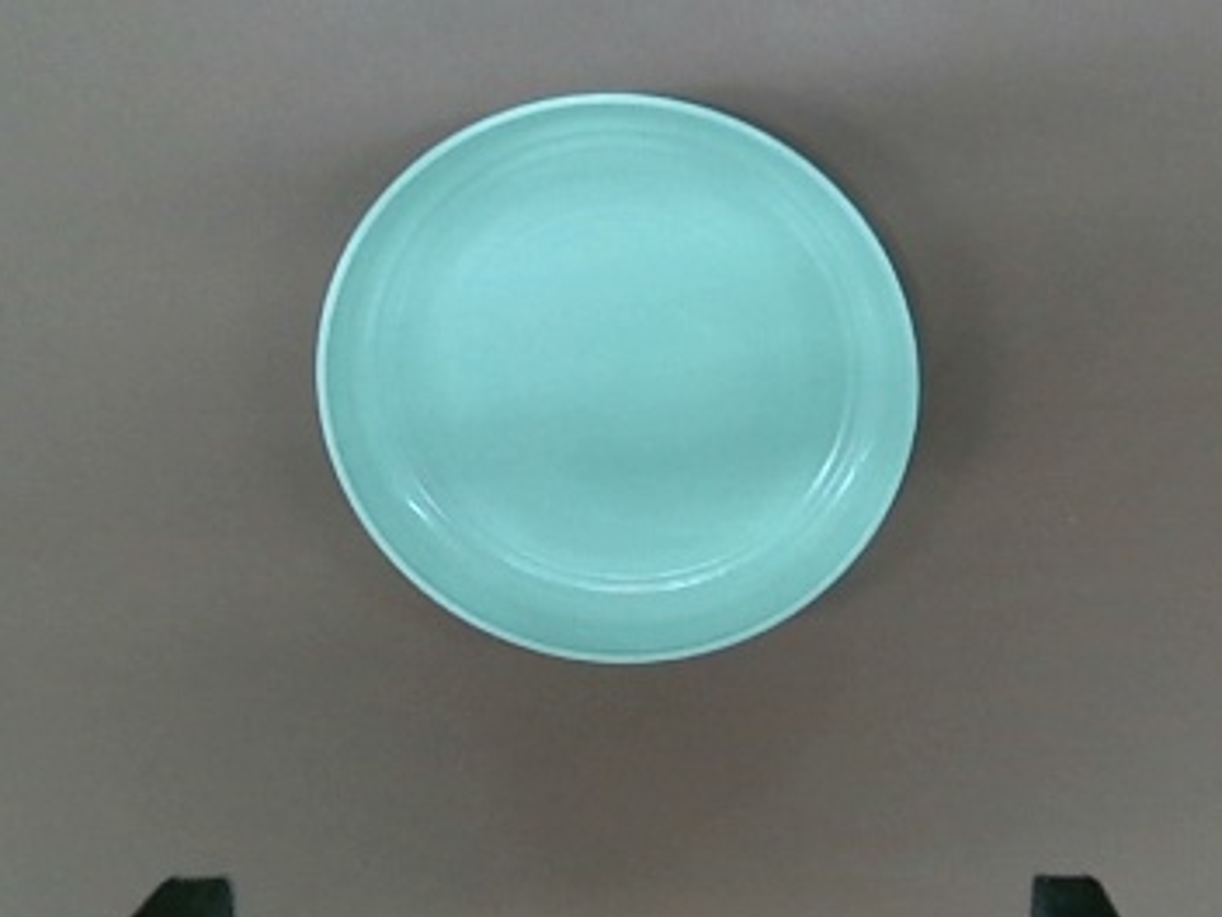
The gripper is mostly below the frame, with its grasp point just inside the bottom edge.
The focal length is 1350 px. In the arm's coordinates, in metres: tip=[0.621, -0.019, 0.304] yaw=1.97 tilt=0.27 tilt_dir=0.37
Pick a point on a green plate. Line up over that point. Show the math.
Green plate: at (623, 362)
Where the gripper would land: (697, 266)
Gap right in the picture ≈ -0.026 m
Gap up in the picture ≈ -0.033 m
Picture right, in the arm's axes = (cos(yaw), sin(yaw)) = (cos(1.97), sin(1.97)) = (-0.389, 0.921)
Picture up, in the arm's axes = (-sin(yaw), cos(yaw)) = (-0.921, -0.389)
Move = gap right × picture right + gap up × picture up = -0.026 × (-0.389, 0.921) + (-0.033) × (-0.921, -0.389) = (0.041, -0.011) m
Goal = tip + move = (0.621, -0.019) + (0.041, -0.011) = (0.662, -0.030) m
Distance to move = √(0.041² + (-0.011)²) = 0.042 m
Already lined up (within 0.02 m)? 0.042 ≥ 0.02, so no
